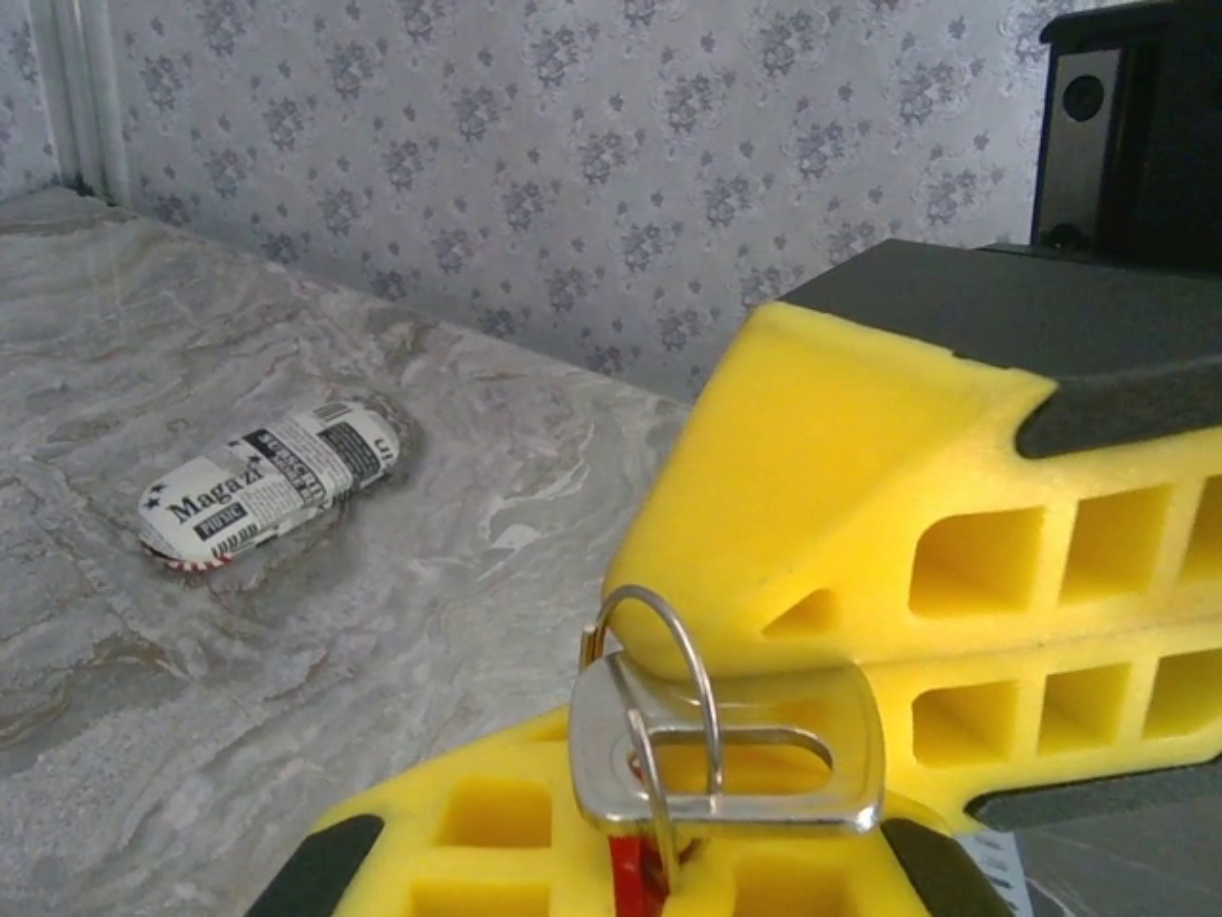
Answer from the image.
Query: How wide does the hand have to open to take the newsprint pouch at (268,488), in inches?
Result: About 2.5 in, judging by the image.
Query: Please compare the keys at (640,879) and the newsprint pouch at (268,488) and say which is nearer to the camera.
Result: The keys.
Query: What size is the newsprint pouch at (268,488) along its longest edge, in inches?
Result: 6.4 in end to end.
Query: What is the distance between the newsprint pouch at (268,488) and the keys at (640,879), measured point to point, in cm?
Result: Roughly 42.1 cm in a straight line.
